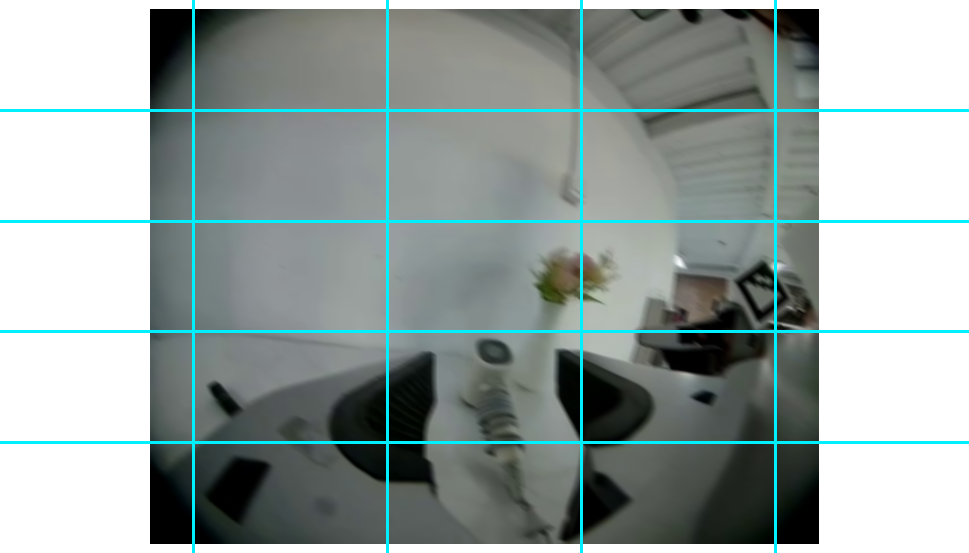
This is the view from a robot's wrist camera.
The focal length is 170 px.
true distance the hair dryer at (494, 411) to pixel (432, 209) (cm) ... 40.3
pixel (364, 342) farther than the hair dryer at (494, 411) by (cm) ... 17.4
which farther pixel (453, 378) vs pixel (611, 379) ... pixel (453, 378)
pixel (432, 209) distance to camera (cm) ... 38.3
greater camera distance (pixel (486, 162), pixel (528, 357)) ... pixel (486, 162)
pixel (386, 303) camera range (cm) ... 37.0
